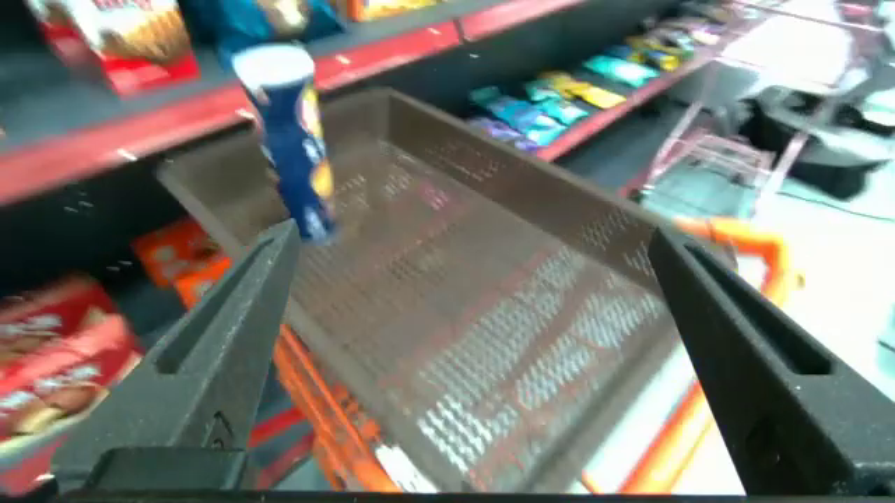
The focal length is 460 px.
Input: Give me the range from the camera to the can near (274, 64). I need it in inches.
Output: Close to 16.1 in.
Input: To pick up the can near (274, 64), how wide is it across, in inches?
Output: 2.3 in
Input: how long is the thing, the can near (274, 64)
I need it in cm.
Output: Somewhere around 20.0 cm.
